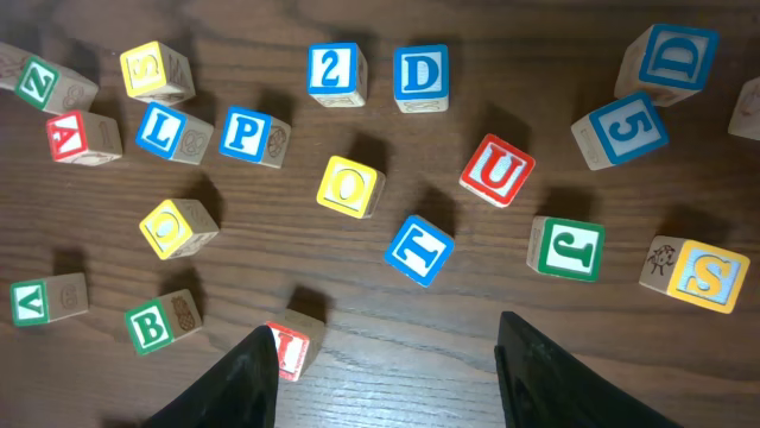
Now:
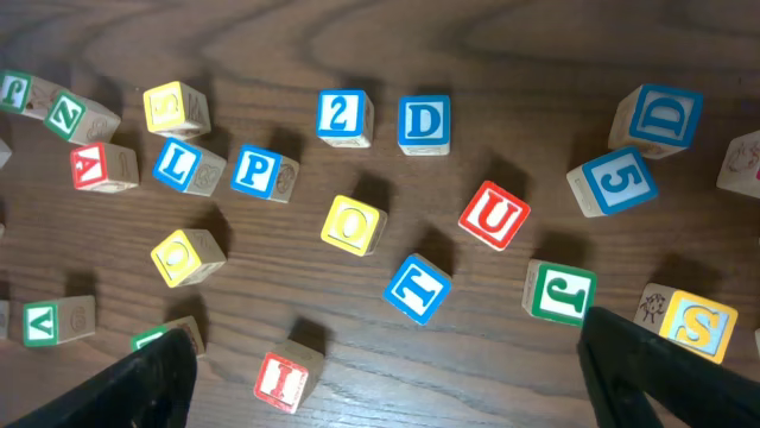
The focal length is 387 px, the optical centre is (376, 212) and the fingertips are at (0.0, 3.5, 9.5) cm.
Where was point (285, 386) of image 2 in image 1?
[286, 354]
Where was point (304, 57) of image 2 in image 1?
[290, 12]
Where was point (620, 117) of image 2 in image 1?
[628, 61]
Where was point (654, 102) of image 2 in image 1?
[666, 43]
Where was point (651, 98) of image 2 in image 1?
[662, 38]
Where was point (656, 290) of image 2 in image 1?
[664, 242]
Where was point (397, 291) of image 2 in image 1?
[398, 253]
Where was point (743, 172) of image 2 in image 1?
[757, 116]
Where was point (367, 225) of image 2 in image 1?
[365, 186]
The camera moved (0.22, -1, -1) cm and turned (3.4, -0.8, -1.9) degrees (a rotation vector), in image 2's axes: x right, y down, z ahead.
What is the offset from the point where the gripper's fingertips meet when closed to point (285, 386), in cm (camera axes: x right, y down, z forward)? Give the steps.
Match in image 1: (286, 354)
Lens distortion: small
Without the rotation = (286, 354) rotated by (-3.4, 0.8, 1.9) degrees = (284, 377)
Shift in y = 377 - 386 = -9 px, too small to triangulate
Depth by eye ≈ 23.4 cm
Right of the camera = (x - centre x) × depth / focal length = (285 - 376) × 23.4 / 387 = -5.5 cm
Down from the camera = (y - centre y) × depth / focal length = (386 - 212) × 23.4 / 387 = 10.5 cm
From the fingertips = (right, down, depth) - fingertips = (-5.5, 10.5, 23.4) - (0.0, 3.5, 9.5) = (-5.5, 7.0, 13.9) cm
Between the fingers? no
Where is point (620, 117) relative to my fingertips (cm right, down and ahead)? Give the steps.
Match in image 1: (628, 61)
Lens distortion: small
Without the rotation = (628, 61) rotated by (-3.4, 0.8, 1.9) degrees = (635, 94)
Shift in y = 94 - 117 = -23 px
Pixels from centre = 94 - 212 = -118 px
Depth = (focal length × move down - pixels from centre × move ahead) / shift = (387 × (-1) - (-118) × (-1)) / (-23) = (-387 - 118) / (-23) = -505 / (-23) = 22.0 cm
Right of the camera ≈ 14.1 cm
Down from the camera ≈ -5.5 cm
From the fingertips = (right, down, depth) - fingertips = (14.1, -5.5, 22.0) - (0.0, 3.5, 9.5) = (14.1, -9.0, 12.5) cm
Between the fingers? no
